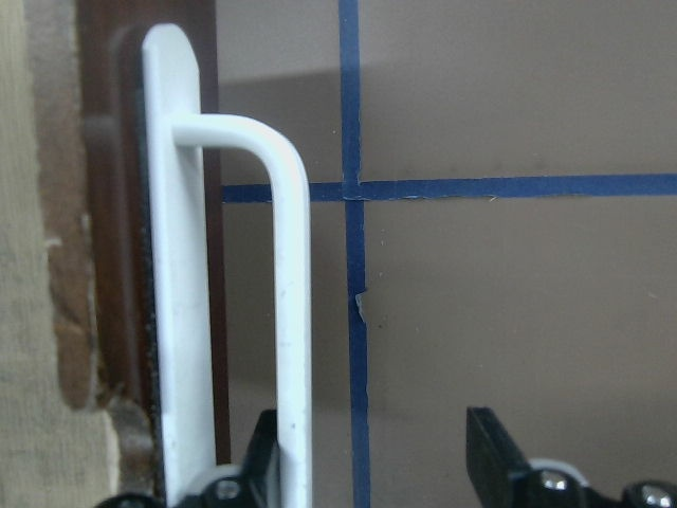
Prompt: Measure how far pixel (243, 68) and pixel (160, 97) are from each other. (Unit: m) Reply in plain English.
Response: Straight-line distance, pixel (243, 68) to pixel (160, 97): 0.142m.

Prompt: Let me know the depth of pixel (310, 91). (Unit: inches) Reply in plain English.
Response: The depth of pixel (310, 91) is 10.0in.

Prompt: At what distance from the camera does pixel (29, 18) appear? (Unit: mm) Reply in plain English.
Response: The distance from the camera to pixel (29, 18) is 121mm.

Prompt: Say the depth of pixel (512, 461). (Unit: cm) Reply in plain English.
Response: In this image, the depth of pixel (512, 461) is roughly 12.1cm.

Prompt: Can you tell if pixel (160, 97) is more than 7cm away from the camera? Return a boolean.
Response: True

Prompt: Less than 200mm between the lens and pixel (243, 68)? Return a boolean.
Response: False

